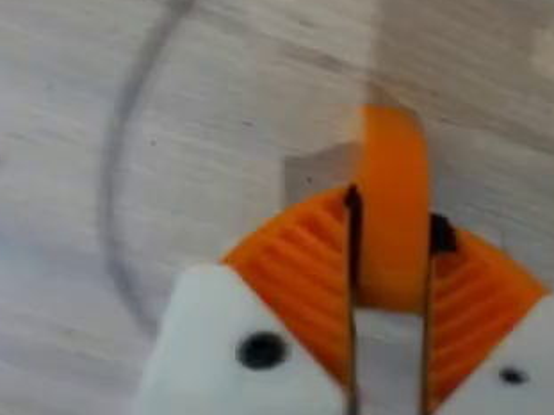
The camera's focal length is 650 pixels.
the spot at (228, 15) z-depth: 235 millimetres.
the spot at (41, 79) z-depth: 250 millimetres.
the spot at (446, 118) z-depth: 240 millimetres.
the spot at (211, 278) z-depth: 167 millimetres.
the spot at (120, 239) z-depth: 269 millimetres.
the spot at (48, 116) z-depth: 254 millimetres.
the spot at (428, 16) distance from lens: 228 millimetres.
